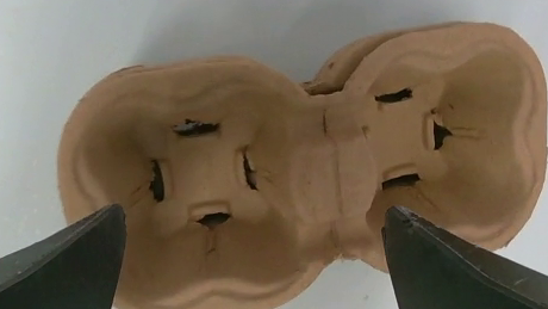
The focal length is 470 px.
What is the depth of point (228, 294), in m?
0.19
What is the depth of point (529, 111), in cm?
20.9
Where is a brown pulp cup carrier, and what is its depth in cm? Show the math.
Location: (253, 177)
Edge pixels: (64, 208), (546, 142)
Apparent span = sqrt((546 - 64)^2 + (208 - 142)^2) = 486 px
Real span ≈ 21.3 cm
Depth = focal length * real span / apparent span = 470 * 21.3 / 486 = 20.6 cm
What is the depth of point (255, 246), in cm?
20.9
